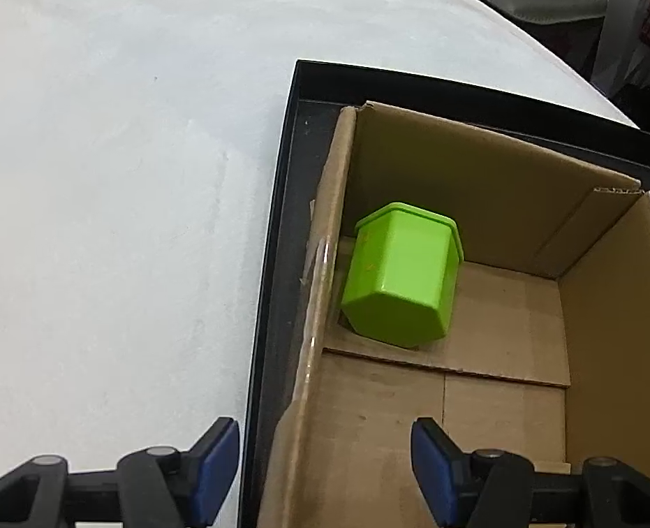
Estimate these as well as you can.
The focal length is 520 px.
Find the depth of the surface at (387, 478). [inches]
8.9 inches

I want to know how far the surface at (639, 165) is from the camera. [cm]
36.7 centimeters

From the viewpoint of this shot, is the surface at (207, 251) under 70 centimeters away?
yes

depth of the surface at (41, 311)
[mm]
249 millimeters

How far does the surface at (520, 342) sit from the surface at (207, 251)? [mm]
178 millimeters

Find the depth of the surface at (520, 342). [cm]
26.6 centimeters

